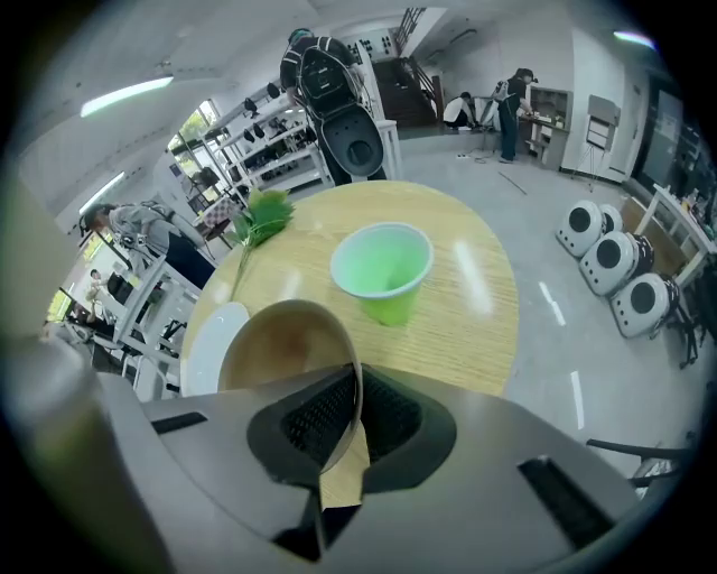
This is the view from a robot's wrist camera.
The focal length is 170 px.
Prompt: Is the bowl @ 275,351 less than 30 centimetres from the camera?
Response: yes

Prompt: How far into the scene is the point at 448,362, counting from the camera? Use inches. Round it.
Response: about 5 inches

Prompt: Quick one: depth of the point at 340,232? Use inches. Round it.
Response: about 11 inches

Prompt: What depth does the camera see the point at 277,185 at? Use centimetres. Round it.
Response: about 302 centimetres

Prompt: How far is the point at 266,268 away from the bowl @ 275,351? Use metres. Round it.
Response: about 0.20 metres

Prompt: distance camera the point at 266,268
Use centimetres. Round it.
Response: about 29 centimetres

